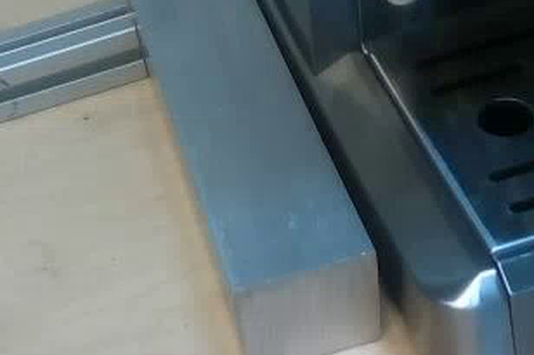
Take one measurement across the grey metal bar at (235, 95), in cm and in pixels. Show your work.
Physical size ≈ 5.1 cm
Endpoints: (168, 117), (292, 78)
Size in pixels = √((292 - 168)² + (117 - 78)²) = 130 px
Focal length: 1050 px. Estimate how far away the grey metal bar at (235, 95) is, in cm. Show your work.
Depth = focal length × physical size / size in pixels = 1050 × 5.1 / 130 = 41.2 cm
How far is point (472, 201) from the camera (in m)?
0.35
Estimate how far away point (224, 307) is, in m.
0.41
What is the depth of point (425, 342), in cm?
35.0
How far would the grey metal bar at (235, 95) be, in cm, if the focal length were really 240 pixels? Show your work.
Depth = focal length × physical size / size in pixels = 240 × 5.1 / 130 = 9.4 cm
